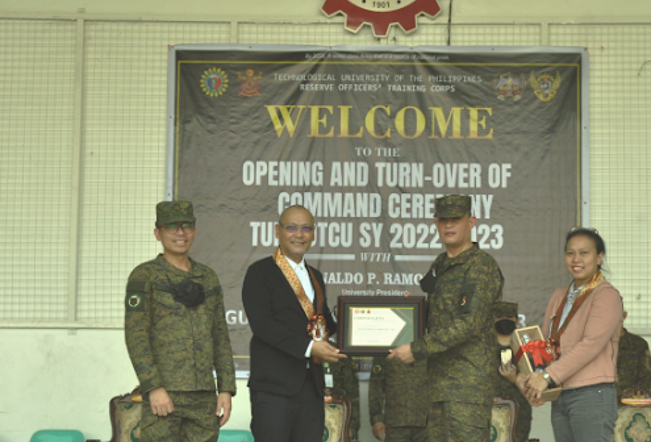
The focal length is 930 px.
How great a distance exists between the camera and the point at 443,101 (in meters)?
7.01

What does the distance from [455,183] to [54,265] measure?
3.05 metres

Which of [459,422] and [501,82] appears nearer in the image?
[459,422]

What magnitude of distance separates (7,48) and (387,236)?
323 centimetres

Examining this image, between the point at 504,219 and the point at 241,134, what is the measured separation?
2.06 metres

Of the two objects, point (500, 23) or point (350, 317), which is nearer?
point (350, 317)

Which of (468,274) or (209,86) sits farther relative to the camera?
(209,86)

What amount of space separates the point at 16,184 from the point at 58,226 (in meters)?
0.45

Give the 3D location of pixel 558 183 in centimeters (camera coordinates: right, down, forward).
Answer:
(174, -28, 691)

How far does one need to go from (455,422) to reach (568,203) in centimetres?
301

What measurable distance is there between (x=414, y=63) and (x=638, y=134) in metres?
1.78

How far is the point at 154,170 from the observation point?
7.10 m

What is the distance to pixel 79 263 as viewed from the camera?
7.04 m

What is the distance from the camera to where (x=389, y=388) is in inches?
249

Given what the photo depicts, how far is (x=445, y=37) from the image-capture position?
280 inches

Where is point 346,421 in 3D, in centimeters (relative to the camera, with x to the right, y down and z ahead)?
(14, 137, 636)

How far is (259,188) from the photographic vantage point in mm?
6989

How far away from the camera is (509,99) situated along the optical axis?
698 centimetres

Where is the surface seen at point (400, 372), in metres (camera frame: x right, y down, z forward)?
(0.51, 1.03, 6.30)

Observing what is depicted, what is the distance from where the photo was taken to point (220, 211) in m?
6.97

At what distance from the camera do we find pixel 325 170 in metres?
6.98
